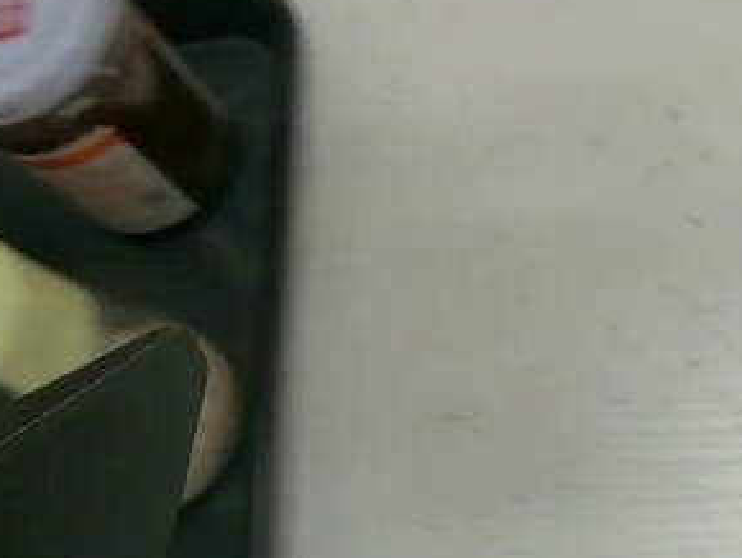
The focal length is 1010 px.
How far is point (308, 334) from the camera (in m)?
0.34
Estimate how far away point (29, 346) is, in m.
0.23
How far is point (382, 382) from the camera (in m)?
0.32
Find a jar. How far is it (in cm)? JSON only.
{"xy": [21, 42], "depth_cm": 28.3}
